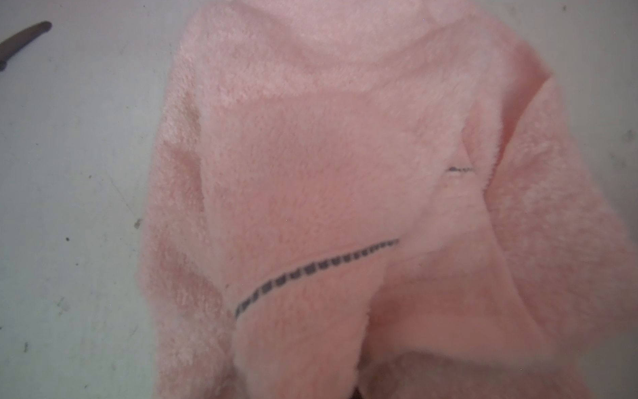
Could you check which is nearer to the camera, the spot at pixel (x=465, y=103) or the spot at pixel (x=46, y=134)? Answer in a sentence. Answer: Between the spot at pixel (x=465, y=103) and the spot at pixel (x=46, y=134), the lens is nearest to the spot at pixel (x=465, y=103).
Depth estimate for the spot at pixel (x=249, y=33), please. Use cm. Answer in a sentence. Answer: As far as I can tell, the spot at pixel (x=249, y=33) is 11.7 centimeters from the camera.
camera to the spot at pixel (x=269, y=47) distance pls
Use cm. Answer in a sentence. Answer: In camera coordinates, the spot at pixel (x=269, y=47) has a depth of 11.5 centimeters.
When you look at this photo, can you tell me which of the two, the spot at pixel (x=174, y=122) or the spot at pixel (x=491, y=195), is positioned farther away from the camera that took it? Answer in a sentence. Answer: Depth comparison of the spot at pixel (x=174, y=122) and the spot at pixel (x=491, y=195): the farther is the spot at pixel (x=174, y=122).
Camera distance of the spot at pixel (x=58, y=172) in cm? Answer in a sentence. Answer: The z-distance from the camera to the spot at pixel (x=58, y=172) is 13.3 centimeters.
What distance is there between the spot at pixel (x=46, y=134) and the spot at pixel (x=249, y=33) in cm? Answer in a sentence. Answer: A straight line from the spot at pixel (x=46, y=134) to the spot at pixel (x=249, y=33) would be 15.2 centimeters long.
